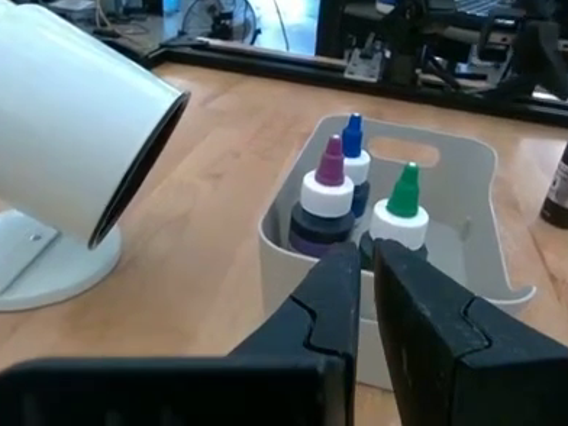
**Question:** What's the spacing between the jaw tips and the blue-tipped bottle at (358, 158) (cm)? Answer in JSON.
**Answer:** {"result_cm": 17.6}

